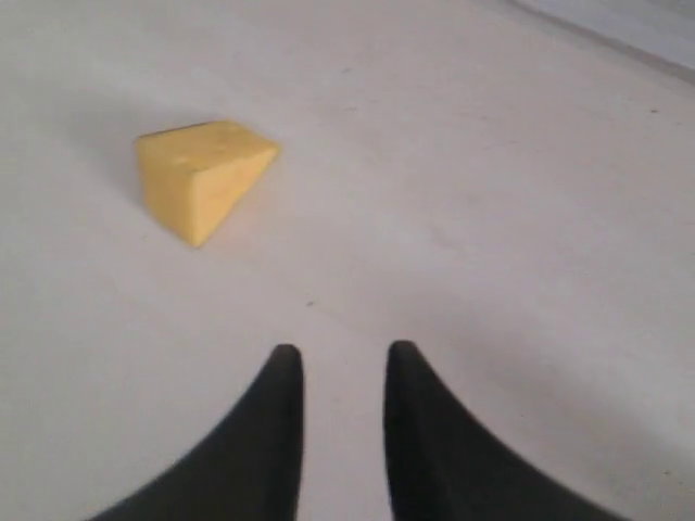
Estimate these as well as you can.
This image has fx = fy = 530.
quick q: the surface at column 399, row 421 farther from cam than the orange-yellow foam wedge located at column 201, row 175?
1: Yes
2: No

2: No

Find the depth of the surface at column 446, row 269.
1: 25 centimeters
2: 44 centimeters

1: 25 centimeters

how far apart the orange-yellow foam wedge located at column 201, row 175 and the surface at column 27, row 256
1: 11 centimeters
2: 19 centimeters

1: 11 centimeters

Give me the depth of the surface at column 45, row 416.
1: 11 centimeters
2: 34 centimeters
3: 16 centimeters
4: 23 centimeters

4: 23 centimeters

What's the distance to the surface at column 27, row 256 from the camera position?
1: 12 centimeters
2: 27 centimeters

2: 27 centimeters

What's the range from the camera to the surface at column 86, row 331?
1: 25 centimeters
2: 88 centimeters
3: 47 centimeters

1: 25 centimeters

